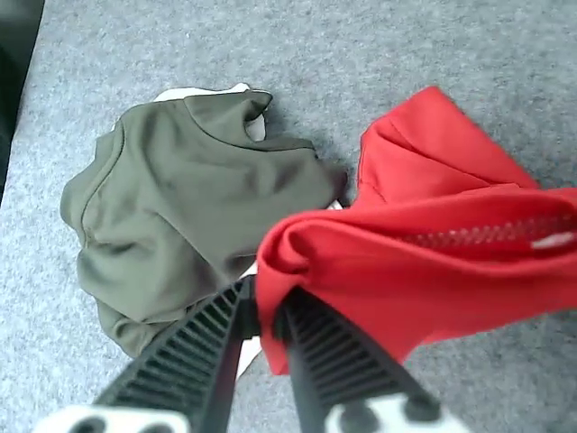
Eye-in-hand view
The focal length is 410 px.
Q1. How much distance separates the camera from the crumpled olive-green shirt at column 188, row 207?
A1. 26.7 cm

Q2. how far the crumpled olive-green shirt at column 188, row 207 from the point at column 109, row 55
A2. 24.9 cm

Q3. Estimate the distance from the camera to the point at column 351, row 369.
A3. 8.9 cm

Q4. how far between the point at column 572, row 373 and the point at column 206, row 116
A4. 29.6 cm

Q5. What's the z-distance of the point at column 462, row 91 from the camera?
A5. 30.1 cm

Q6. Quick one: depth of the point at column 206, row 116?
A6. 30.4 cm

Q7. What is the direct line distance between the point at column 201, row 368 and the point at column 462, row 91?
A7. 28.7 cm

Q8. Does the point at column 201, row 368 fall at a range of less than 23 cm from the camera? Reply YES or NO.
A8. YES

